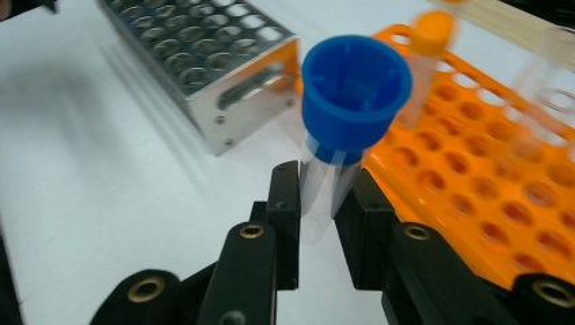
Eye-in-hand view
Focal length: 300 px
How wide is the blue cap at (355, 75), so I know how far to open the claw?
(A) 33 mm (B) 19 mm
B
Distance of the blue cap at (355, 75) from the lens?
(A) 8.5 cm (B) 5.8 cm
B
